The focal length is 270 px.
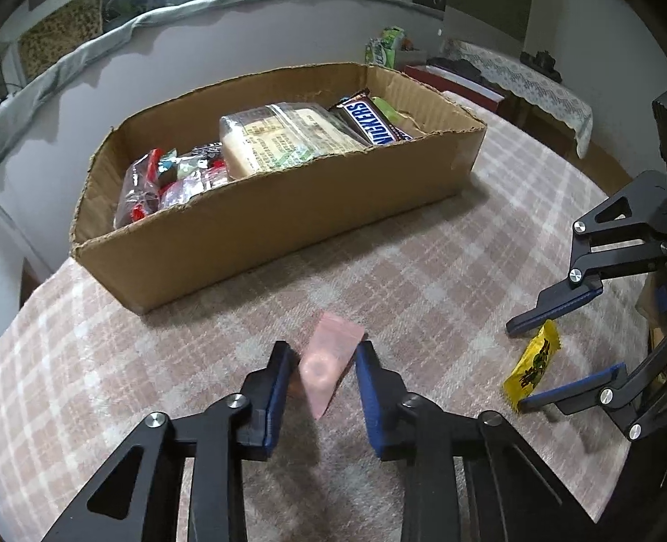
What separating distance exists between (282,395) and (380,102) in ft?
0.757

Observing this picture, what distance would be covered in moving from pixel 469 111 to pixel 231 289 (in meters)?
0.202

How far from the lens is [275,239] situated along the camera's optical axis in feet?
0.452

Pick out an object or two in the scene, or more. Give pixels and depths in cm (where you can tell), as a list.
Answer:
- pink snack packet (326, 374): 11.9 cm
- checked tablecloth (417, 285): 14.9 cm
- clear wrapped pack (284, 135)
- open cardboard box (284, 214): 12.5 cm

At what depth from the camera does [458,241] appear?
0.170 metres

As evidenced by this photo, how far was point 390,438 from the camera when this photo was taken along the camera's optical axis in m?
0.067

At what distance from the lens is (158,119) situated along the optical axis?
0.582 feet

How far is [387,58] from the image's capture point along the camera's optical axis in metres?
0.639

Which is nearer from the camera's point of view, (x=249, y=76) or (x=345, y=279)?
(x=345, y=279)

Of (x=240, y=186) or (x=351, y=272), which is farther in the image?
(x=351, y=272)

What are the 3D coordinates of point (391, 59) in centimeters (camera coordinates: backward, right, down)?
(-63.3, 18.3, -64.3)

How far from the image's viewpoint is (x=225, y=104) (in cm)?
20.2

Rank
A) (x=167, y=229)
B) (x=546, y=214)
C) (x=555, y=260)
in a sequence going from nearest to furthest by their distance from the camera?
1. (x=167, y=229)
2. (x=555, y=260)
3. (x=546, y=214)

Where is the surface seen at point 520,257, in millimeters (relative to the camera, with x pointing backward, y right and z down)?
(-164, 135, -11)

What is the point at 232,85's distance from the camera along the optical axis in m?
0.193

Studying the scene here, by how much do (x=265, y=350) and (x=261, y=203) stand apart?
68 millimetres

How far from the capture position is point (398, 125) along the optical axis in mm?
231

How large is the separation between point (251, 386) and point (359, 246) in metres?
0.104
